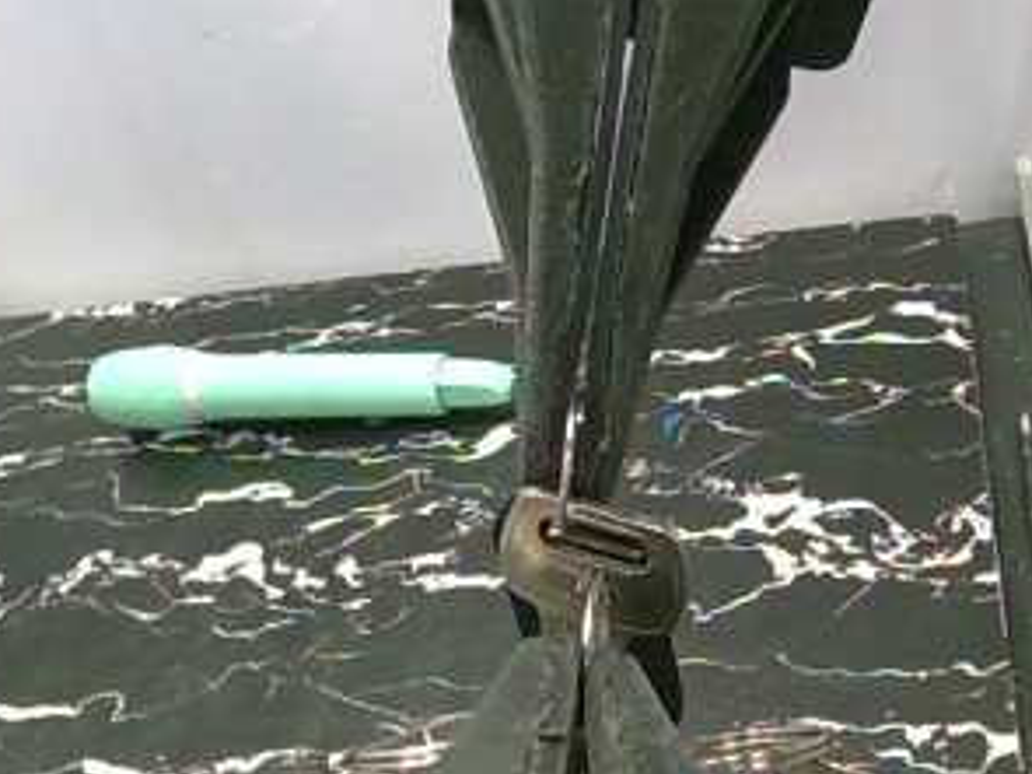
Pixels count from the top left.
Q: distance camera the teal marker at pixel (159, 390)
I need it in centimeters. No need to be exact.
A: Roughly 73 centimeters from the viewpoint.
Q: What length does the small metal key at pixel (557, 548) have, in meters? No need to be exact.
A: Best guess, 0.02 meters.
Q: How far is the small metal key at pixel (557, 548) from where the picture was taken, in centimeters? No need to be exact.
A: I'd say 16 centimeters.
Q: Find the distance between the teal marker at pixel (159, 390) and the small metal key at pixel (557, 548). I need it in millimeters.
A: Somewhere around 622 millimeters.
